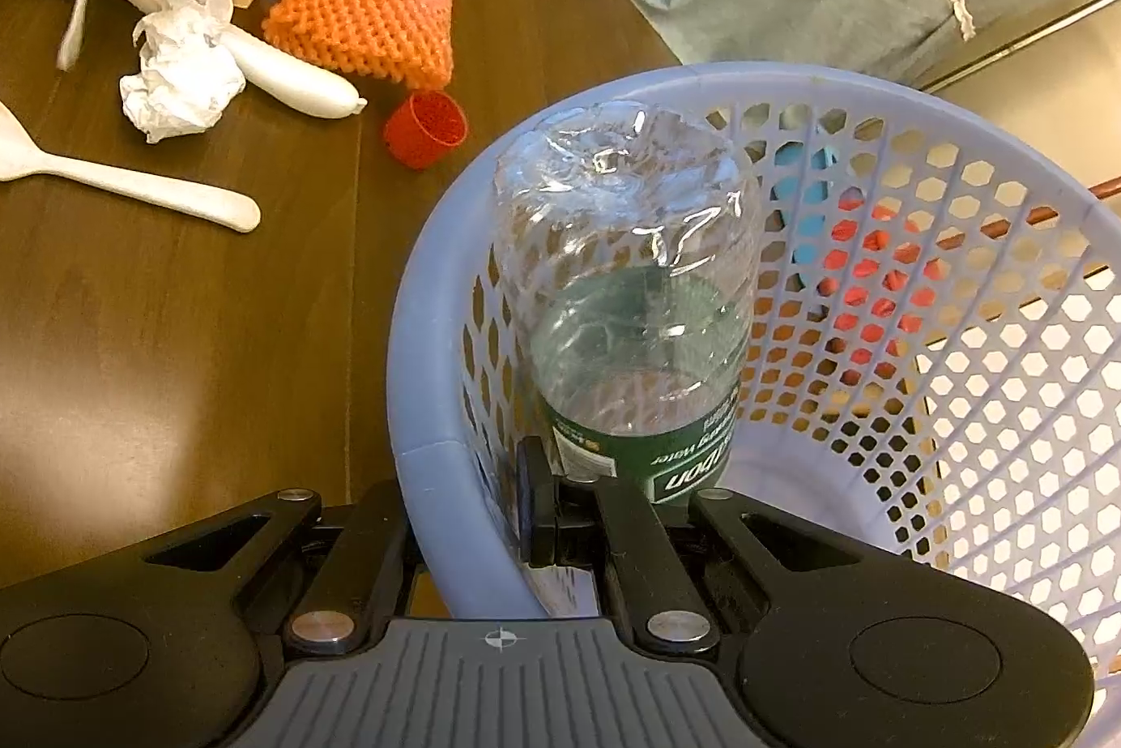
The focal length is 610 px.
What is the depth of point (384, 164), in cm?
26.9
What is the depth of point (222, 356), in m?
0.187
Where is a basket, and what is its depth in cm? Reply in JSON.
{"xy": [976, 296], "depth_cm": 18.7}
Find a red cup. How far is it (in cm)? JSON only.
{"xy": [427, 124], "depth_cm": 28.7}
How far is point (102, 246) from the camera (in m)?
0.168
